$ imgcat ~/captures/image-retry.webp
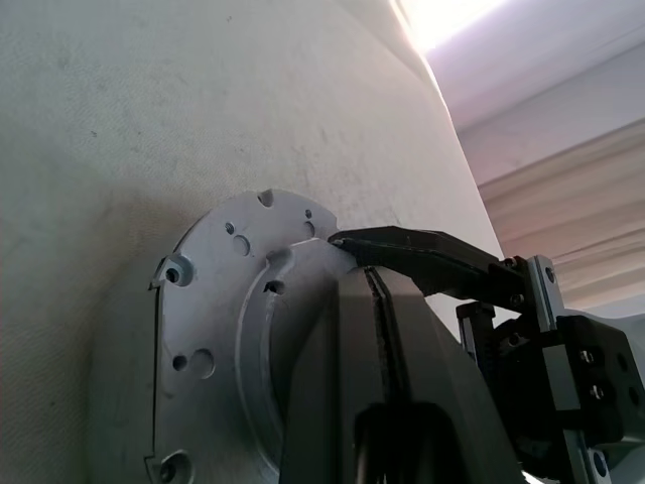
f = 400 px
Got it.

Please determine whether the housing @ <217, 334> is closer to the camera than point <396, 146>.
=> Yes.
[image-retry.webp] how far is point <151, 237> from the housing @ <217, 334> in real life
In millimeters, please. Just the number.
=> 51
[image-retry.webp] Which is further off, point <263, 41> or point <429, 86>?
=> point <429, 86>
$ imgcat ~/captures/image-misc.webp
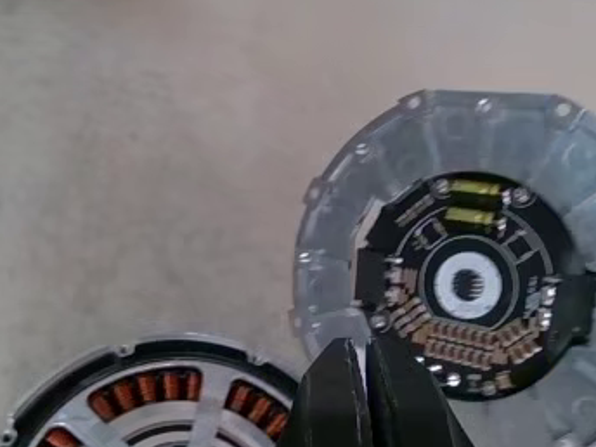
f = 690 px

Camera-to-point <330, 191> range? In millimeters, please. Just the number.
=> 154
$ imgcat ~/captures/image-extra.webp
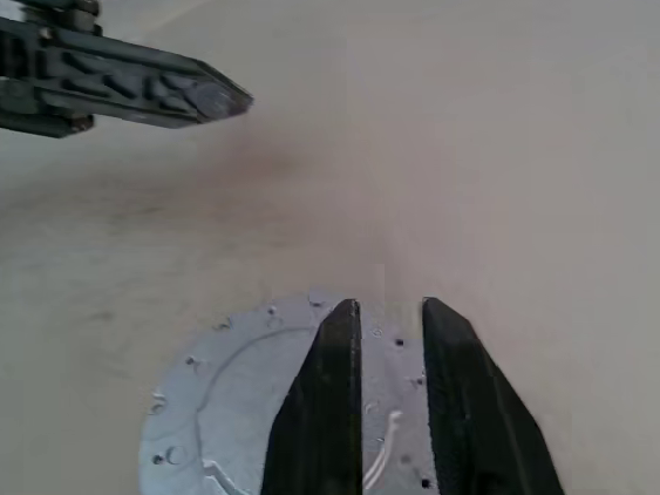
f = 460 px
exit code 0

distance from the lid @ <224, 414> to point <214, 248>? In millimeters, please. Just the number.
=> 112
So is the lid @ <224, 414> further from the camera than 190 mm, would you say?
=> No.
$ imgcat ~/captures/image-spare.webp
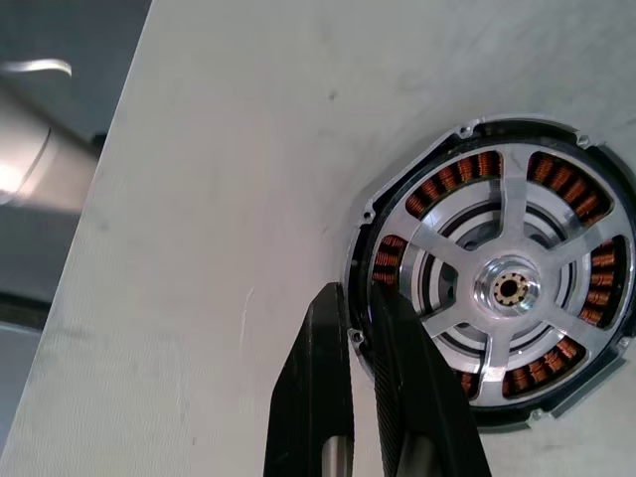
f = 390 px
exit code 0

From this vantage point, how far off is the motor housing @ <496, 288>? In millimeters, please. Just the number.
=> 100
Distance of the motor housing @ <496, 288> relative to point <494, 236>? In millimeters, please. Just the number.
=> 14
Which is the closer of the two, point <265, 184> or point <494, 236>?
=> point <494, 236>
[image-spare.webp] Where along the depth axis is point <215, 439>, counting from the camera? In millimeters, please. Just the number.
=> 139
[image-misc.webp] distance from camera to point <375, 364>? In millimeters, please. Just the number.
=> 89
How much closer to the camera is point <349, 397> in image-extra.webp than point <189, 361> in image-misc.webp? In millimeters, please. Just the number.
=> 87
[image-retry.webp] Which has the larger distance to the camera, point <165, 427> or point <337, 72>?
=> point <337, 72>
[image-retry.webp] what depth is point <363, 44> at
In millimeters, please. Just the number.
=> 381
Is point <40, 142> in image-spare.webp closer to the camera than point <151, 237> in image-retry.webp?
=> No.
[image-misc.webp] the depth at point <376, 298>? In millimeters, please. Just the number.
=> 153
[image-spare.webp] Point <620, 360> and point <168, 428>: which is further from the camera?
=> point <168, 428>
